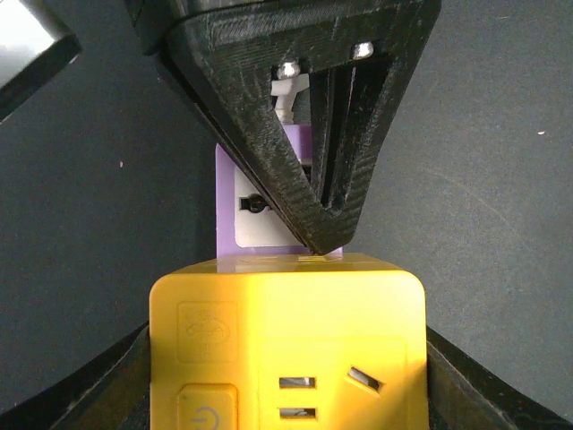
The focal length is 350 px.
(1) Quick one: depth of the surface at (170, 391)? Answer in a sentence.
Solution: The camera sees the surface at (170, 391) at a depth of 61 mm.
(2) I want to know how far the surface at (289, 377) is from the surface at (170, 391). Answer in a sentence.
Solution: The Euclidean distance from the surface at (289, 377) to the surface at (170, 391) measures 28 mm.
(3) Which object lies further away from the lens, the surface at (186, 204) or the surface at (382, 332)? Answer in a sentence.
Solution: Of the surface at (186, 204) and the surface at (382, 332), the one with the larger depth is the surface at (186, 204).
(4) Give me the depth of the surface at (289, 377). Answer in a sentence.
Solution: From where the picture was taken, the surface at (289, 377) is about 78 mm away.
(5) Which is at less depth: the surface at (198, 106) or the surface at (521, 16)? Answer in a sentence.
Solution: Between the surface at (198, 106) and the surface at (521, 16), the one more in the foreground is the surface at (198, 106).
